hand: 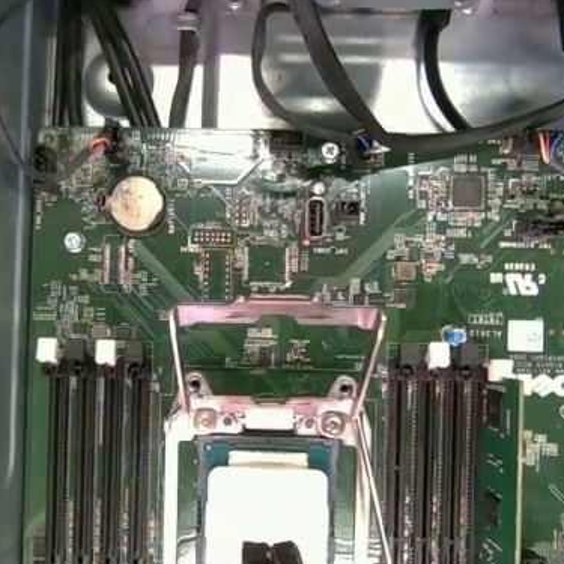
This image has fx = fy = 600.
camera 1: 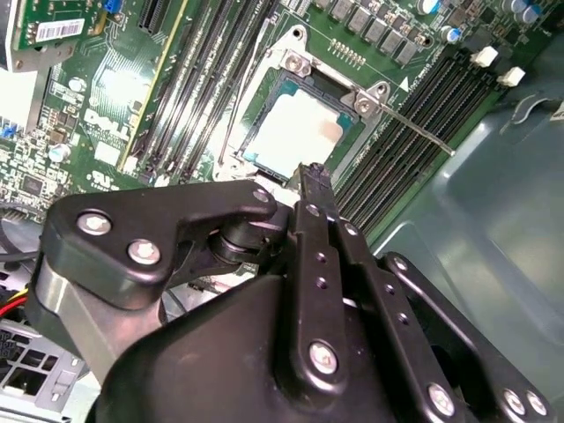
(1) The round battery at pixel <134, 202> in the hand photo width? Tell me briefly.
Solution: Around 2.2 cm across.
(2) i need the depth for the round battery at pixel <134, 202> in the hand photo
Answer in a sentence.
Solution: That's 21.7 cm.
